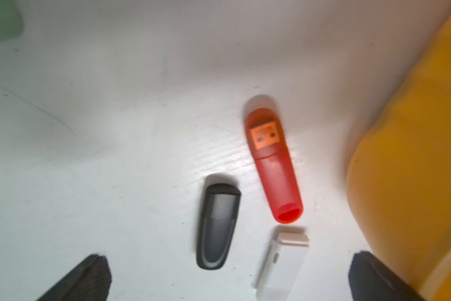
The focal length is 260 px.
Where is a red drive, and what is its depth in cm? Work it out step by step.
Position in the image: (274, 168)
Edge pixels: (257, 170), (291, 161)
Span in pixels = sqrt((291 - 257)^2 + (170 - 161)^2) = 35 px
Real span ≈ 1.7 cm
Depth = focal length * real span / span in pixels = 260 * 1.7 / 35 = 12.6 cm
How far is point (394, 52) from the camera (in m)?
0.112
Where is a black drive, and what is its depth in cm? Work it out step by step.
Position in the image: (218, 228)
Edge pixels: (198, 223), (234, 229)
Span in pixels = sqrt((234 - 198)^2 + (229 - 223)^2) = 36 px
Real span ≈ 1.9 cm
Depth = focal length * real span / span in pixels = 260 * 1.9 / 36 = 13.7 cm
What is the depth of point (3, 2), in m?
0.088
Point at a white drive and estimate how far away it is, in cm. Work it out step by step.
Position in the image: (281, 267)
Edge pixels: (264, 258), (298, 271)
Span in pixels = sqrt((298 - 264)^2 + (271 - 258)^2) = 36 px
Real span ≈ 2.2 cm
Depth = focal length * real span / span in pixels = 260 * 2.2 / 36 = 15.9 cm
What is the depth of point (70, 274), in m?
0.080
